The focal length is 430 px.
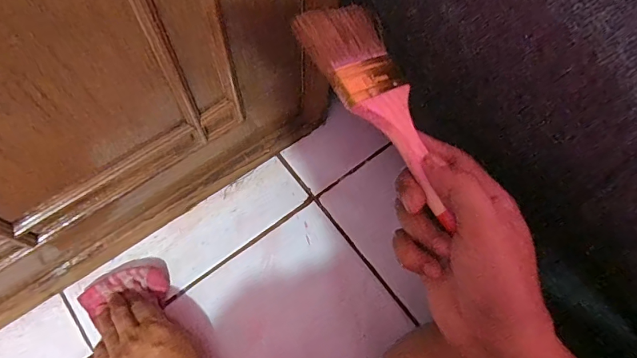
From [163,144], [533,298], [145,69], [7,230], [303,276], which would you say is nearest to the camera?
[533,298]

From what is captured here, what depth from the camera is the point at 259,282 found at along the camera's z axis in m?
0.50

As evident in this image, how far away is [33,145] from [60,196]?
0.08m

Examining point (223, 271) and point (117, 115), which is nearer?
point (117, 115)

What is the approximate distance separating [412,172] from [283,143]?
1.036 feet

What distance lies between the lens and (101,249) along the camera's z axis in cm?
49.6

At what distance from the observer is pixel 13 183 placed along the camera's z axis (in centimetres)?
33.9

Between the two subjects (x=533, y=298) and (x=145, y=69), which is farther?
(x=145, y=69)

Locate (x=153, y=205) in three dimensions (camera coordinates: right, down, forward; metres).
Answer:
(-0.193, 0.031, 0.505)

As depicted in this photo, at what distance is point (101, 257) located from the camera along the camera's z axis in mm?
498

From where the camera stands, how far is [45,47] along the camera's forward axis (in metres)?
0.27

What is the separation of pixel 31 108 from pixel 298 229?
0.32 metres

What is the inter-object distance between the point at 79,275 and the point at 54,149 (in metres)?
0.21

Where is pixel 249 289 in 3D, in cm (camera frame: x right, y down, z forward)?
(-8.0, 12.9, 50.1)

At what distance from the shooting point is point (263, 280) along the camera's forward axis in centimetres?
50.3

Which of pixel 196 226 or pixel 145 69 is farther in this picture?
pixel 196 226

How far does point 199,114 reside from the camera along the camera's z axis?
0.42 m

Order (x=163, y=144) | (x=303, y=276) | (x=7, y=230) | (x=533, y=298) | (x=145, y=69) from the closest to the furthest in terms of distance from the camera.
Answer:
(x=533, y=298), (x=145, y=69), (x=7, y=230), (x=163, y=144), (x=303, y=276)

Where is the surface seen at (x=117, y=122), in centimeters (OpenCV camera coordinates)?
(-16.9, -4.8, 36.3)

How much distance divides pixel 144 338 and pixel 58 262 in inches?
5.95

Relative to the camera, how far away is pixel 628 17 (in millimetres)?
277

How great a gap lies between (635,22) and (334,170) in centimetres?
36.0

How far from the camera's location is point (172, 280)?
0.51m
